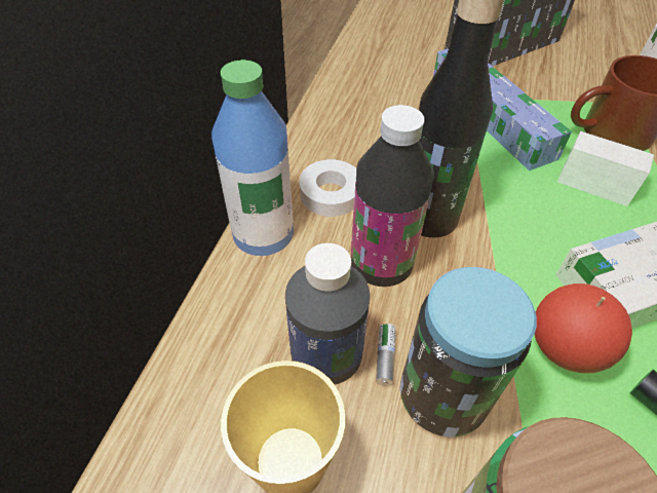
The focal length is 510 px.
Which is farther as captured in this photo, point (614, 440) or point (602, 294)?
point (602, 294)

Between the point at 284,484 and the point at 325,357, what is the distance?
0.341ft

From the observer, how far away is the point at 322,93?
2.193 ft

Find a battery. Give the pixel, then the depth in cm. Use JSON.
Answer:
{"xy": [386, 354], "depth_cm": 41.7}

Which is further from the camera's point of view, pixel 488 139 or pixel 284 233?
pixel 488 139

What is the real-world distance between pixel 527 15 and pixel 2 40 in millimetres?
627

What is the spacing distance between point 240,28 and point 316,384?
3.070 ft

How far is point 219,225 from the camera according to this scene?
1.213 metres

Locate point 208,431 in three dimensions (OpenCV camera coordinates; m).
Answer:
(-0.091, 0.141, 0.391)

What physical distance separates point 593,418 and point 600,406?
1.3cm

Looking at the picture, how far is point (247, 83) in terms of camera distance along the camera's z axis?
14.56 inches

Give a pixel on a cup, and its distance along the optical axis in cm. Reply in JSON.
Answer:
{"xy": [283, 426], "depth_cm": 38.5}

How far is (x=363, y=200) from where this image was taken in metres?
0.406

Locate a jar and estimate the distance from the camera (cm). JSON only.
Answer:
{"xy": [465, 349], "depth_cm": 29.4}

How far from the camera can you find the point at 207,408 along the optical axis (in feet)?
1.320

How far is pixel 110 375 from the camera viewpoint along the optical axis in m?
0.907

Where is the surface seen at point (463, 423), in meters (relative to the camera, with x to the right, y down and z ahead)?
(0.095, 0.125, 0.363)

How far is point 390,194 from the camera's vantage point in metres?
0.386

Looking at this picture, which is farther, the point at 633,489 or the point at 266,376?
the point at 266,376

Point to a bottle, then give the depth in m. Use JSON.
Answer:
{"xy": [391, 199], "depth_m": 0.388}

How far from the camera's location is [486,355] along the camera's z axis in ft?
0.957
